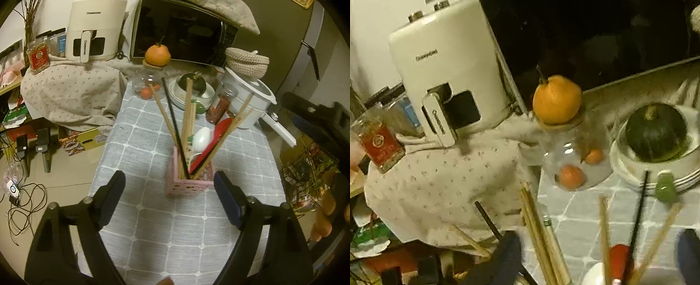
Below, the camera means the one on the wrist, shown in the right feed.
Which one is closer up, the chopsticks seen at (546, 254) or the spot at pixel (565, 19)? -> the chopsticks seen at (546, 254)
Which one is closer up, the spot at pixel (653, 168) or the spot at pixel (670, 260)? -> the spot at pixel (670, 260)
Which one is closer up, the spot at pixel (665, 53) or the spot at pixel (427, 213)? -> the spot at pixel (665, 53)
